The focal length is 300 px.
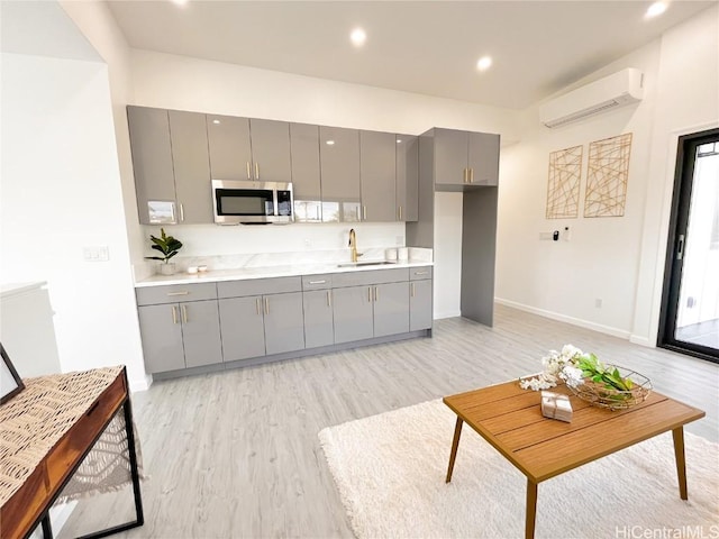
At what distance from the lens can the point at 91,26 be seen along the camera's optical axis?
2027 mm

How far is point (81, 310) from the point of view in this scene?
7.86 ft

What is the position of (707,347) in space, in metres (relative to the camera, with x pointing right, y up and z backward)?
(3.41, -0.77, -2.95)

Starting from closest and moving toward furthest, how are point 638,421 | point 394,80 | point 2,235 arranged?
1. point 638,421
2. point 2,235
3. point 394,80

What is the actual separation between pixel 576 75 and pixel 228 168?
4.20 m

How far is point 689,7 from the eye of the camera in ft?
8.59

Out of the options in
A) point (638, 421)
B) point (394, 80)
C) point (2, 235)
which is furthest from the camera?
point (394, 80)

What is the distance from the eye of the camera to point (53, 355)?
1356mm

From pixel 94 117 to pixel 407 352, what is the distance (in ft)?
11.1

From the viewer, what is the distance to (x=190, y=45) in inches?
111

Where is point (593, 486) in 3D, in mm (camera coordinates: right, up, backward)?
(1193, -1107, -1528)

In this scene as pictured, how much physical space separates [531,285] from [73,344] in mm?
5438

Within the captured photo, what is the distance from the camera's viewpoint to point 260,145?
9.91ft

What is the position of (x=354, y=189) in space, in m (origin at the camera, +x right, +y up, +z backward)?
(-0.06, 0.92, -3.45)

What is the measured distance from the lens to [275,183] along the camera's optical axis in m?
3.08

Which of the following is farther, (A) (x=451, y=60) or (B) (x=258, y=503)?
(A) (x=451, y=60)

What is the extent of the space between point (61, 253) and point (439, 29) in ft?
12.1

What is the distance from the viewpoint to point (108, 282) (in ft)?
7.91

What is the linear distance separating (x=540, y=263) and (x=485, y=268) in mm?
1118

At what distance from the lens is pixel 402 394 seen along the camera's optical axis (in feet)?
7.95

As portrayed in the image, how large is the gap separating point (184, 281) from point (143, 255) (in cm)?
58

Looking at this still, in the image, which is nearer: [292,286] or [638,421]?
[638,421]
